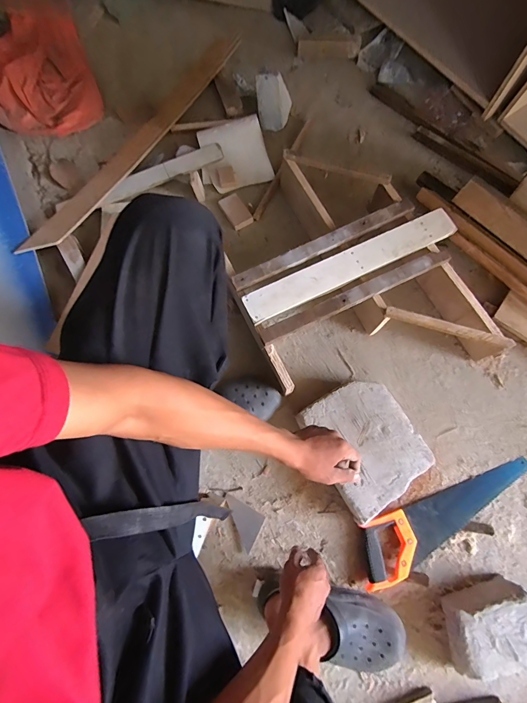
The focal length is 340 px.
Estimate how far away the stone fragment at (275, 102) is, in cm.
94.5
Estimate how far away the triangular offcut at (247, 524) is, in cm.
72.6
